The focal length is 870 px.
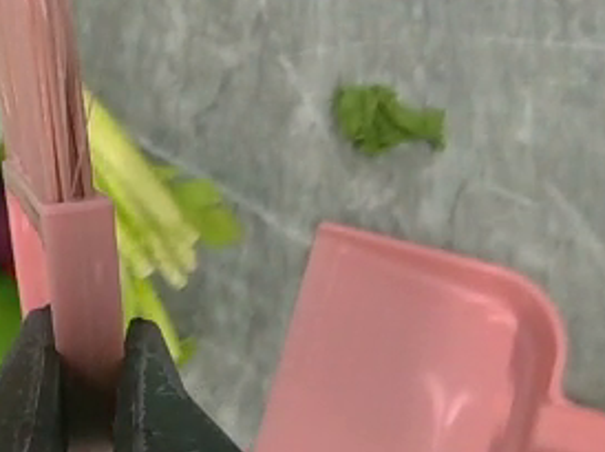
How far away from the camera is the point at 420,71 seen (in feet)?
1.627

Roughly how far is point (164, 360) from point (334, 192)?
35.4 cm

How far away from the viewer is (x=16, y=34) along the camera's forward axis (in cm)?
11.5

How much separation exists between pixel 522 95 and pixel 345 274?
0.463 feet

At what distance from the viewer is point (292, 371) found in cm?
44.0

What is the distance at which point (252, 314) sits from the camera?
1.467ft

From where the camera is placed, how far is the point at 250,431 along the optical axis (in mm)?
430

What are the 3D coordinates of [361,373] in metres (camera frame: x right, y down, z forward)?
(0.028, 0.074, 0.444)

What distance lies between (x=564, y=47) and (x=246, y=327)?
236 millimetres

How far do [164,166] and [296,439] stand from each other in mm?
159

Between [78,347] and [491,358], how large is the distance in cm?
35.8

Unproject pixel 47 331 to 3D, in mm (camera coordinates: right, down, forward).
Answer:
(-39, 16, 128)

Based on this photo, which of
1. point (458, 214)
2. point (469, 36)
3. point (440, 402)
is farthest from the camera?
point (469, 36)

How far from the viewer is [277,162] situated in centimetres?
47.2

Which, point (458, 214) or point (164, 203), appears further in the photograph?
point (458, 214)

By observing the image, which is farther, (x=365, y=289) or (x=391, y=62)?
(x=391, y=62)

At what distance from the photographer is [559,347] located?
0.424m

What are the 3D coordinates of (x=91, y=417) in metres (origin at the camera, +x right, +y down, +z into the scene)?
(-0.030, 0.028, 0.122)

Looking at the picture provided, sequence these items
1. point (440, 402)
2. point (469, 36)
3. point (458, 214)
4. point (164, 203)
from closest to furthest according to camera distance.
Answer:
point (164, 203)
point (440, 402)
point (458, 214)
point (469, 36)

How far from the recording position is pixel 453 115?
0.490m

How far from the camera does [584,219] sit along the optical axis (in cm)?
48.0

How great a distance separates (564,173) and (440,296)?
0.097 meters
